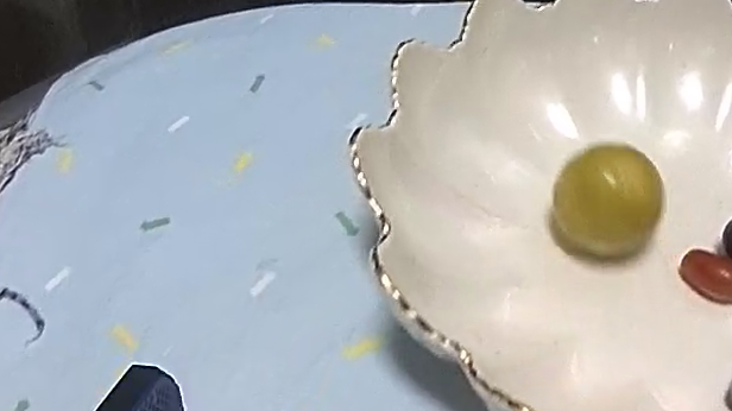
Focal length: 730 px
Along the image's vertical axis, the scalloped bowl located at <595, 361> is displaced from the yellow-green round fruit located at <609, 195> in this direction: down.
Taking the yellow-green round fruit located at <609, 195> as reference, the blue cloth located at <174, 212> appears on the left side in the photo.
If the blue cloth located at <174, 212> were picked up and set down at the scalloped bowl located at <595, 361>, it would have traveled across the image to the right.
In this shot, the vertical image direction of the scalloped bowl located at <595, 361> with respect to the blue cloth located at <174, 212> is down.
